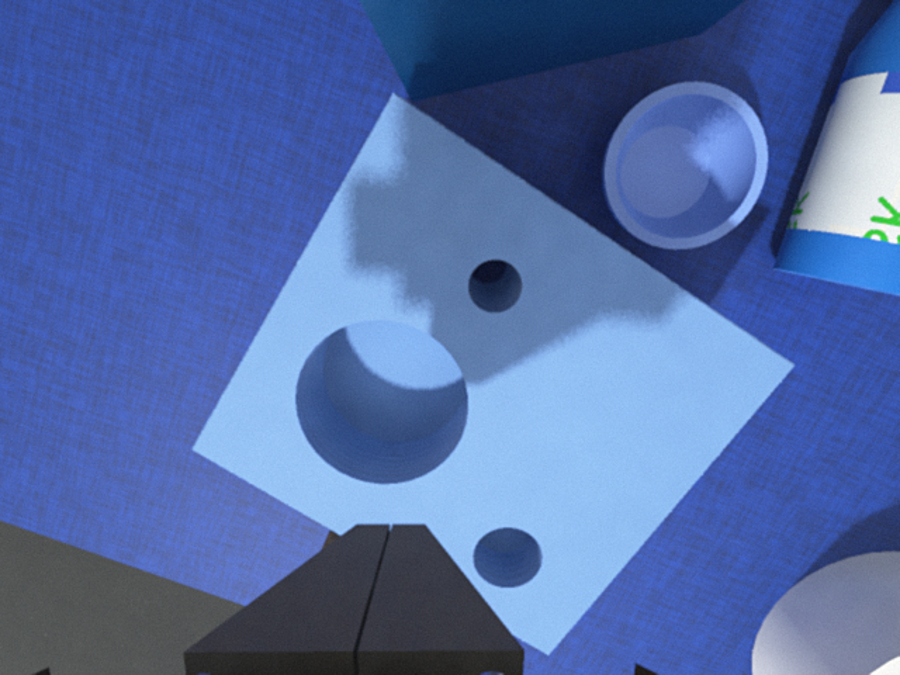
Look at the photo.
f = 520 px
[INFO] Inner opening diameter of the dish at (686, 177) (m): 0.048
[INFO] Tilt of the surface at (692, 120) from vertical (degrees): 33
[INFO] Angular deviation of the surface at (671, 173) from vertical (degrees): 90
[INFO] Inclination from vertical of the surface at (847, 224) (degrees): 45
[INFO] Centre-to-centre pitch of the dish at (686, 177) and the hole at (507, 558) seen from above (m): 0.140
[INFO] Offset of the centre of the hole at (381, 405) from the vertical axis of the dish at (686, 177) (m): 0.125
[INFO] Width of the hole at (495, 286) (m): 0.016
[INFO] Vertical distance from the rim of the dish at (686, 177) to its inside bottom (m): 0.019
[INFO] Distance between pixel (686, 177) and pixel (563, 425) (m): 0.113
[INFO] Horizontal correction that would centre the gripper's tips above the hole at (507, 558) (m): 0.047
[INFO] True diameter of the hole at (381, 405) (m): 0.054
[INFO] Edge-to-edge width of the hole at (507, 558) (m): 0.023
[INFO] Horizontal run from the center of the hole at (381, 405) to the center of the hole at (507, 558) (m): 0.066
